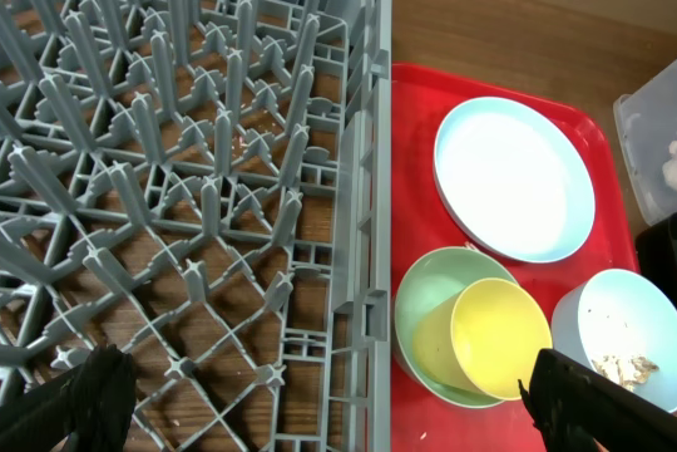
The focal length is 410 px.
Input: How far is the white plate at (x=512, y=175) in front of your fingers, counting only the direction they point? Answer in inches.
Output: About 13.3 in.
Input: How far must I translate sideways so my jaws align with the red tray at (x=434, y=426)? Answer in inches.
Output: 3.1 in to the right.
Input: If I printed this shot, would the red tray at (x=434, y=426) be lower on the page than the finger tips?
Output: Yes.
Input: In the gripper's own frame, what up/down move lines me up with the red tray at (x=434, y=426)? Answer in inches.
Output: 8.2 in down.
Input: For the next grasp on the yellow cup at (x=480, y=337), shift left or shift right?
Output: Right.
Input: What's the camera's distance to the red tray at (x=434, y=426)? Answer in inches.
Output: About 12.5 in.
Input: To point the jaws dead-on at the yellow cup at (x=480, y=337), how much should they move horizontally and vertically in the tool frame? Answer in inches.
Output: 4.6 in to the right / 5.7 in down.
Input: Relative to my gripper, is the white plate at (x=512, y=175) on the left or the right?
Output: Right.
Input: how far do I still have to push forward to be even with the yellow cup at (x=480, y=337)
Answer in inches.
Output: About 7.0 in.
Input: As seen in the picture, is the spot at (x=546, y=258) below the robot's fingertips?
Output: No.
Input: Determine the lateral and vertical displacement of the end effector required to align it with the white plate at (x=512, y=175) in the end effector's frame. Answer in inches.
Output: 7.4 in to the right / 2.6 in down.
